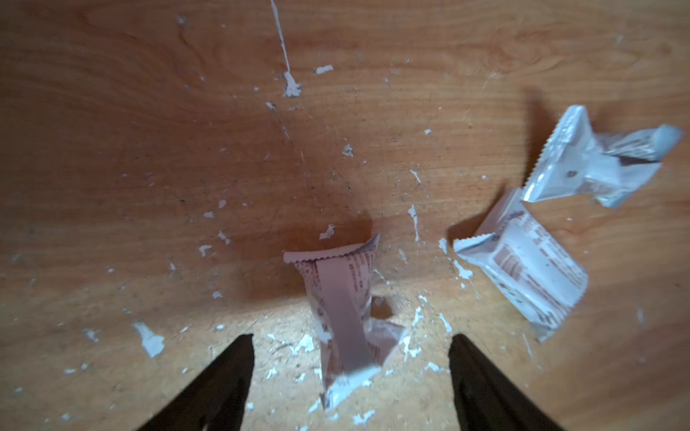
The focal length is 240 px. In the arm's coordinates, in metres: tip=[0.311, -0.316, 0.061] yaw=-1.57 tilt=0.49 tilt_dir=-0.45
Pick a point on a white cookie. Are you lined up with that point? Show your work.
White cookie: at (343, 298)
Going straight down, the gripper lands at: (341, 328)
Offset right in the picture ≈ 0.001 m
Offset up in the picture ≈ 0.012 m
Picture right, in the arm's axes = (cos(yaw), sin(yaw)) = (cos(-1.57), sin(-1.57)) = (0.001, -1.000)
Picture up, in the arm's axes = (-sin(yaw), cos(yaw)) = (1.000, 0.001)
Move = offset right × picture right + offset up × picture up = 0.001 × (0.001, -1.000) + 0.012 × (1.000, 0.001) = (0.012, -0.001) m
New position = tip + move = (0.311, -0.316) + (0.012, -0.001) = (0.323, -0.317) m
Length of the move = √(0.012² + (-0.001)²) = 0.012 m
Lined up (within 0.02 m)? 0.012 < 0.02, so yes
